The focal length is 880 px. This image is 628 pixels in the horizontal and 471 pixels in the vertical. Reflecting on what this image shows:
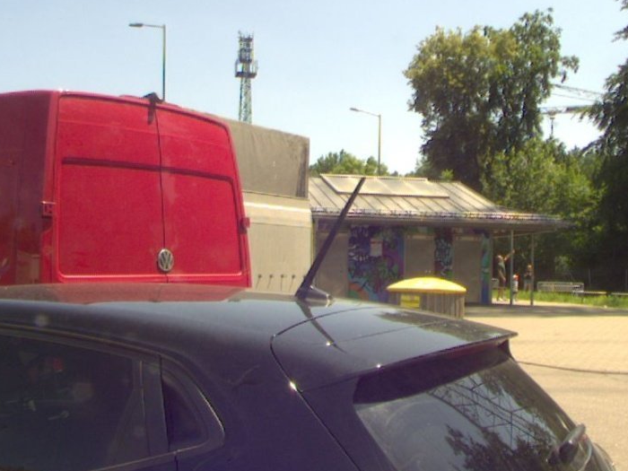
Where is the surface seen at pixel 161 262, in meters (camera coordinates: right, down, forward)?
(-0.96, 0.16, 5.51)

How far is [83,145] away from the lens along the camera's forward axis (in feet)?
16.8

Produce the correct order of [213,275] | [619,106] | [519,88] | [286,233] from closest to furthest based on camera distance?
[213,275], [286,233], [619,106], [519,88]

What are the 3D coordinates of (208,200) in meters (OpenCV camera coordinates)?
(-0.71, -0.22, 5.91)

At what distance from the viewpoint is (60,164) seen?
4994mm

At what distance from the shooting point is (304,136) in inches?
378

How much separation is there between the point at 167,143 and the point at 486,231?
25.9 metres

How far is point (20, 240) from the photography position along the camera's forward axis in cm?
492

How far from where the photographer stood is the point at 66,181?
5025 mm

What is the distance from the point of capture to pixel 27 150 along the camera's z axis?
16.5ft

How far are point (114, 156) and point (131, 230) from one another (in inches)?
17.0

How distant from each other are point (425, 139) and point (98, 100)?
199ft

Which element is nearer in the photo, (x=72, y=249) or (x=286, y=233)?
(x=72, y=249)

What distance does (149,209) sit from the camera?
18.0ft

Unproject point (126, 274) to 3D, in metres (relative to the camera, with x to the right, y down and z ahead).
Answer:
(-1.13, 0.22, 5.26)

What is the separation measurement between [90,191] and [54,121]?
428mm

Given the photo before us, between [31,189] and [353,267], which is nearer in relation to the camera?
[31,189]

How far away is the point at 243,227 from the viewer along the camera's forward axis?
245 inches

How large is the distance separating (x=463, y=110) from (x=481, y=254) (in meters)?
36.2

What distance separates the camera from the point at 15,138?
508cm

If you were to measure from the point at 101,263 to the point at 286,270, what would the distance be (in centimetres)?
416

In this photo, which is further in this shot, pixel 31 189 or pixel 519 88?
pixel 519 88

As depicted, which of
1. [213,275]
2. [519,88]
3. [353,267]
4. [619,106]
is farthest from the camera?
[519,88]
